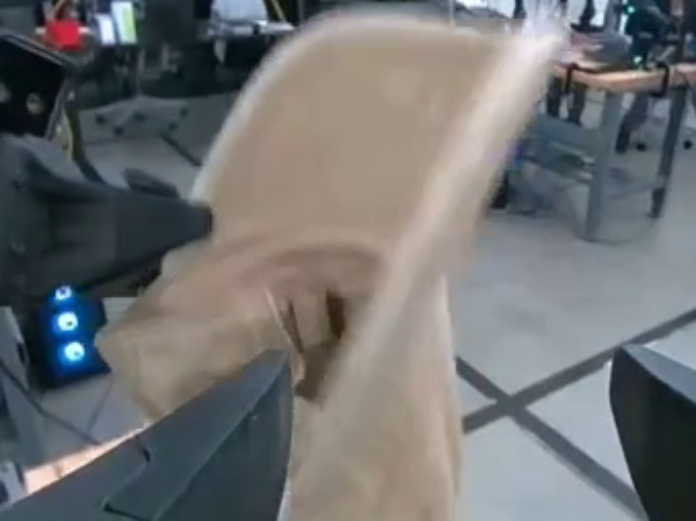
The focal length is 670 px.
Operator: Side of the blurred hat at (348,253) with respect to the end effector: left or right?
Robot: left
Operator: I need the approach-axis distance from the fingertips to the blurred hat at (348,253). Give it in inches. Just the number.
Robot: 4.5
